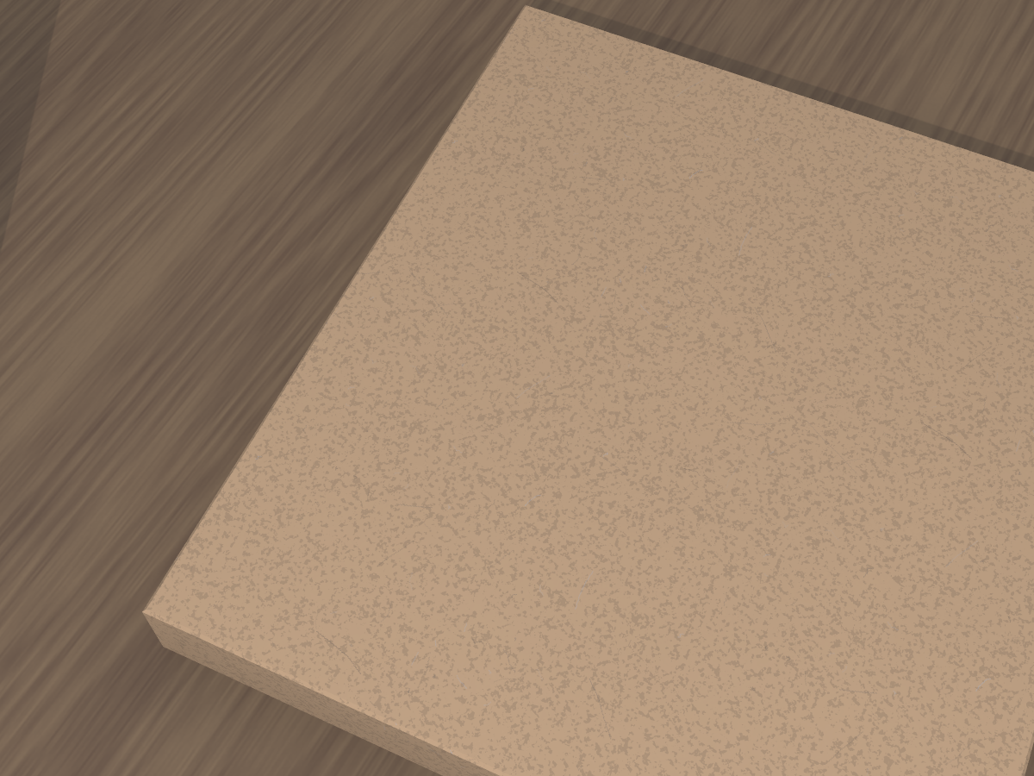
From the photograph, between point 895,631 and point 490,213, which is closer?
point 895,631

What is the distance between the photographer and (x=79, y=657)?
0.331 m

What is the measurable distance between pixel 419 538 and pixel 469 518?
0.041 ft

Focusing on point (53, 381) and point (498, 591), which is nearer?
point (498, 591)

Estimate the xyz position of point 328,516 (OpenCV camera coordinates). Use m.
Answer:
(-0.043, 0.030, 0.324)

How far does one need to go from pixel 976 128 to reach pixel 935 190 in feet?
0.177

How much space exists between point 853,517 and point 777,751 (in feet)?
0.194

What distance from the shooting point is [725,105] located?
38.8 centimetres

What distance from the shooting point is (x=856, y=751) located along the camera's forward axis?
11.65 inches

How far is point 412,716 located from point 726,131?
0.182m

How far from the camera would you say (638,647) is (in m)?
0.308

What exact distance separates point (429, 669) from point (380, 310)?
9.5 cm

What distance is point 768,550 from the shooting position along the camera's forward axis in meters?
0.320

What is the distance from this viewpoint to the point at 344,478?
329 mm

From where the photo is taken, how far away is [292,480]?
0.329m

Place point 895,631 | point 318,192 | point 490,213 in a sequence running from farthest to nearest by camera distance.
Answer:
point 318,192 > point 490,213 > point 895,631

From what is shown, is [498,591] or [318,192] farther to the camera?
[318,192]

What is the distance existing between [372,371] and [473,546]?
5.3 cm

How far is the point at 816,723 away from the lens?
0.981 ft

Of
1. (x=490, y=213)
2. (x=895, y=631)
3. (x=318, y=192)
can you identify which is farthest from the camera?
(x=318, y=192)

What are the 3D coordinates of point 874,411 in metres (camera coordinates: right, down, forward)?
(0.086, 0.006, 0.338)

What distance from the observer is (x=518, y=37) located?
15.81 inches

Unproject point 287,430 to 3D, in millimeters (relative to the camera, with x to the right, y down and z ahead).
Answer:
(-55, 10, 335)
